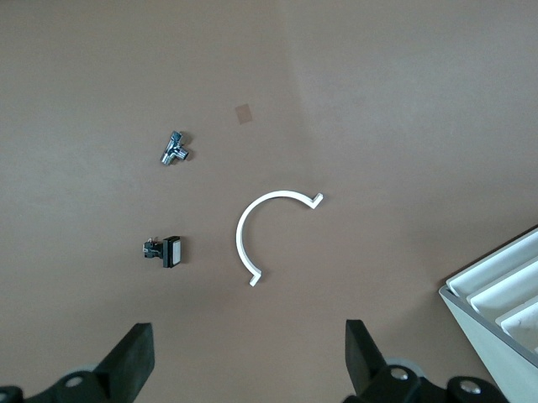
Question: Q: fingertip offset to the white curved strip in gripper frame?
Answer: Go 7.9 cm to the right, 3.1 cm up and 38.8 cm forward.

